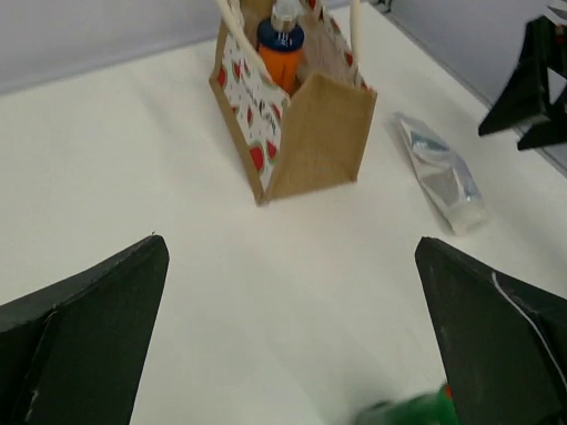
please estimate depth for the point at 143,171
0.510 m from the camera.

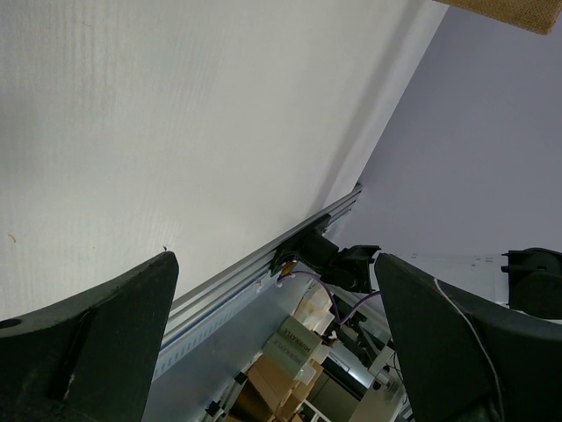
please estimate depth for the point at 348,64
0.389 m from the camera.

